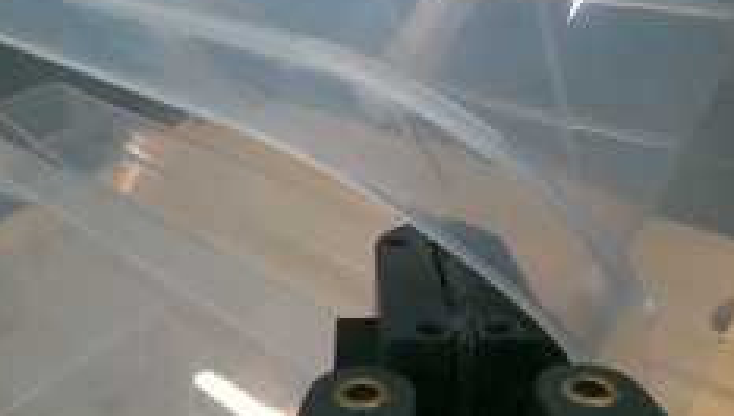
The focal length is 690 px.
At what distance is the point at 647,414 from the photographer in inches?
2.57

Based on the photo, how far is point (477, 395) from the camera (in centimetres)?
8.0

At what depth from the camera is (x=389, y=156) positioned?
0.090 metres

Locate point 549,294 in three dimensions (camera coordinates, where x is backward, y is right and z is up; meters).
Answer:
(-0.090, 0.024, -0.011)

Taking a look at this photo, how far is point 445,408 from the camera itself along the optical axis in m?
0.081

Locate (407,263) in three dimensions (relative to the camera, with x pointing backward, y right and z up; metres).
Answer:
(-0.105, 0.006, -0.009)

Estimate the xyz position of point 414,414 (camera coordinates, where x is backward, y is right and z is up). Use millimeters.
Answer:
(-67, 5, -20)

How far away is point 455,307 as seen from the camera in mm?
89

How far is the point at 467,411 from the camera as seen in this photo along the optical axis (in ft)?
0.266

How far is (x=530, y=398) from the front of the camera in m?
0.071

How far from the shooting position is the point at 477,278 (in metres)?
0.096

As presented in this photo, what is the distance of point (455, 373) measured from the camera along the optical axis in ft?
0.266
